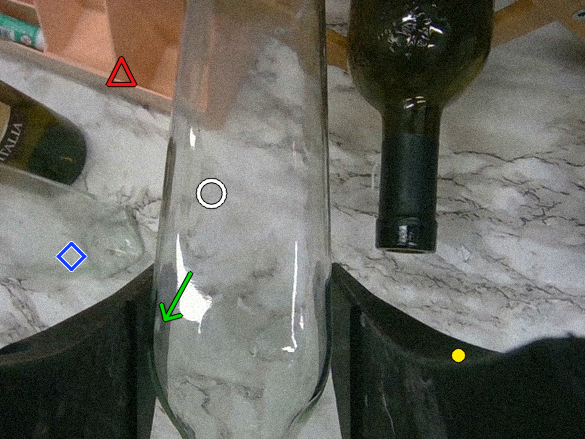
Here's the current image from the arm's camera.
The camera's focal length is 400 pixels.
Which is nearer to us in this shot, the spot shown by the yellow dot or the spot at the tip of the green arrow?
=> The spot shown by the yellow dot
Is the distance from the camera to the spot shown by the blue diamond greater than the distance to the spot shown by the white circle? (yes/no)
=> Yes
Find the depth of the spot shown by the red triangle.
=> 309 mm
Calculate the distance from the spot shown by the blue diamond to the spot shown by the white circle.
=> 215 mm
